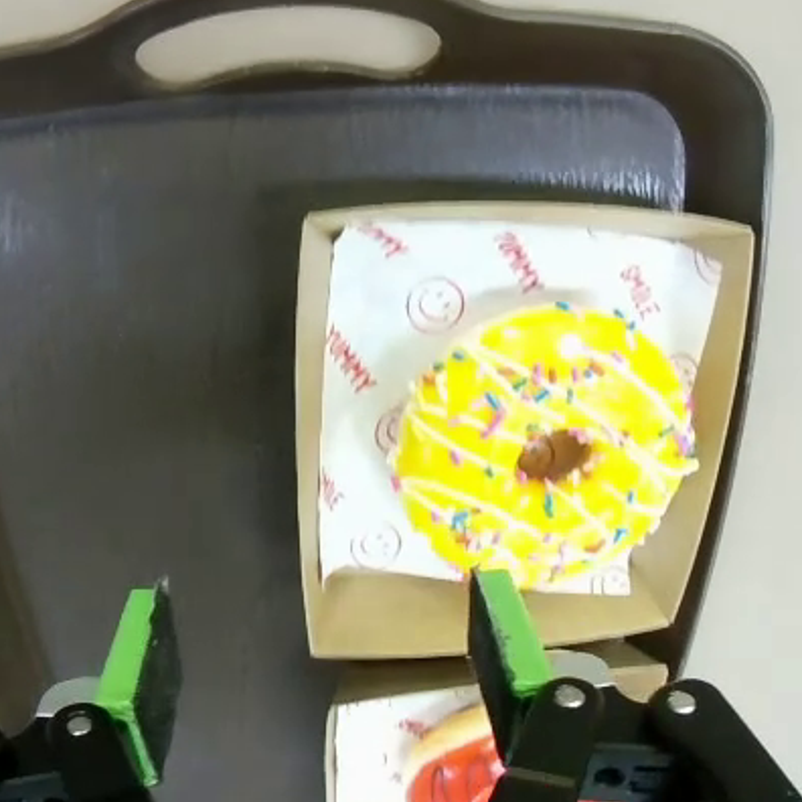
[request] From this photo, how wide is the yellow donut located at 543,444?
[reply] 9.4 centimeters
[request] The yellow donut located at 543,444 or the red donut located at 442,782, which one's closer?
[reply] The yellow donut
